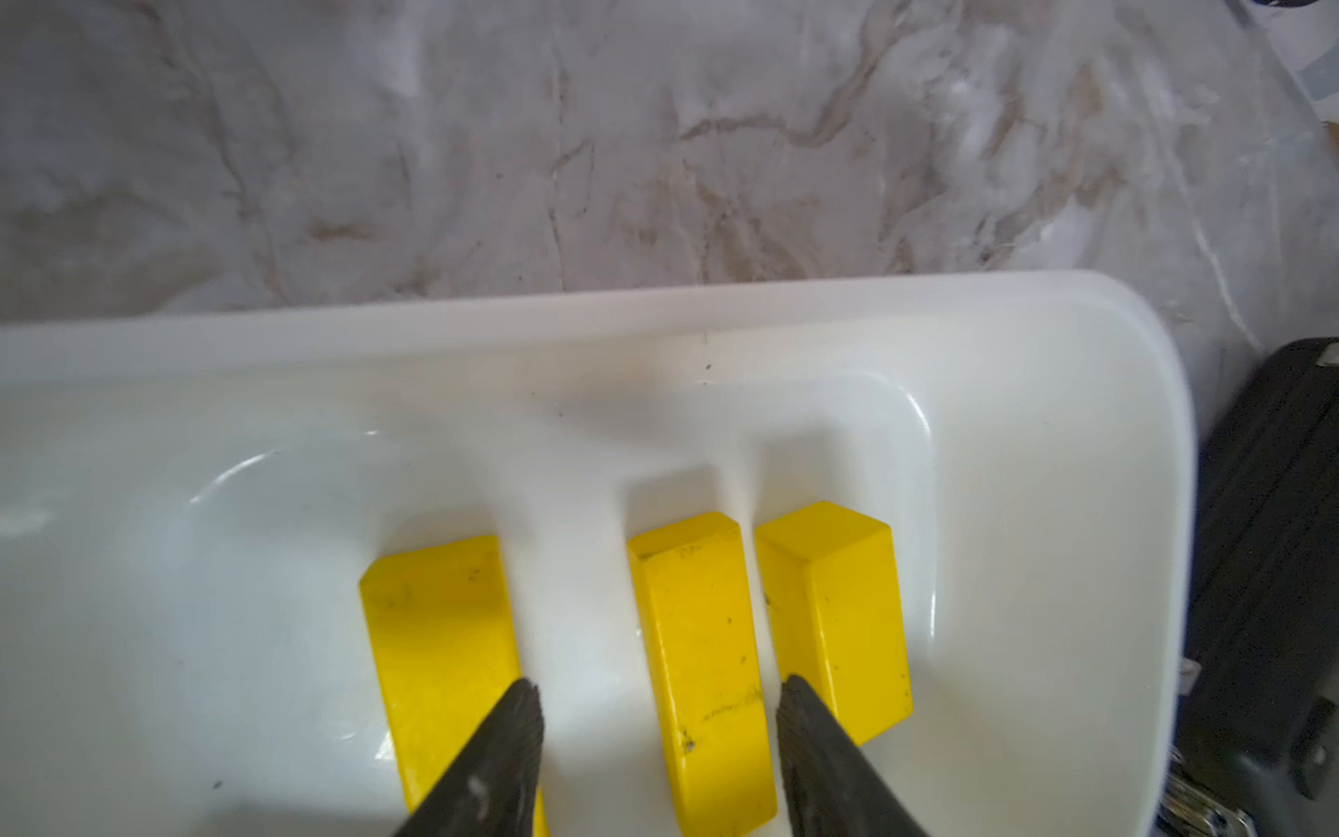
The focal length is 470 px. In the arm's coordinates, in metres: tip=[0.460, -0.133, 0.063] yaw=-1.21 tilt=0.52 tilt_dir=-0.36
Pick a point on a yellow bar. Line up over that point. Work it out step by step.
Yellow bar: pixel (434, 594)
Spot straight below the gripper: (614, 617)
Error right in the image ≈ -0.043 m
Error up in the image ≈ 0.017 m
Image right, in the arm's axes = (cos(yaw), sin(yaw)) = (cos(-1.21), sin(-1.21)) = (0.353, -0.936)
Image up, in the arm's axes = (-sin(yaw), cos(yaw)) = (0.936, 0.353)
Move = error right × image right + error up × image up = -0.043 × (0.353, -0.936) + 0.017 × (0.936, 0.353) = (0.001, 0.046) m
Goal = tip + move = (0.460, -0.133) + (0.001, 0.046) = (0.461, -0.087) m
Length of the move = √(0.001² + 0.046²) = 0.046 m
Lined up before the move (within 0.02 m)? 0.046 ≥ 0.02, so no
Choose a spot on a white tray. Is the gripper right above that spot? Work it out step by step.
White tray: pixel (216, 475)
Spot straight below the gripper: (614, 617)
Error right in the image ≈ -0.085 m
Error up in the image ≈ 0.043 m
Image right, in the arm's axes = (cos(yaw), sin(yaw)) = (cos(-1.21), sin(-1.21)) = (0.353, -0.936)
Image up, in the arm's axes = (-sin(yaw), cos(yaw)) = (0.936, 0.353)
Move = error right × image right + error up × image up = -0.085 × (0.353, -0.936) + 0.043 × (0.936, 0.353) = (0.010, 0.095) m
Goal = tip + move = (0.460, -0.133) + (0.010, 0.095) = (0.470, -0.038) m
Length of the move = √(0.010² + 0.095²) = 0.096 m
Lined up (within 0.02 m)? 0.096 ≥ 0.02, so no
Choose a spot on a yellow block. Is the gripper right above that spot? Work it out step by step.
Yellow block: pixel (825, 550)
Spot straight below the gripper: (614, 617)
Error right in the image ≈ 0.051 m
Error up in the image ≈ 0.019 m
Image right, in the arm's axes = (cos(yaw), sin(yaw)) = (cos(-1.21), sin(-1.21)) = (0.353, -0.936)
Image up, in the arm's axes = (-sin(yaw), cos(yaw)) = (0.936, 0.353)
Move = error right × image right + error up × image up = 0.051 × (0.353, -0.936) + 0.019 × (0.936, 0.353) = (0.036, -0.041) m
Goal = tip + move = (0.460, -0.133) + (0.036, -0.041) = (0.496, -0.174) m
Length of the move = √(0.036² + (-0.041)²) = 0.055 m
Lined up (within 0.02 m)? 0.055 ≥ 0.02, so no
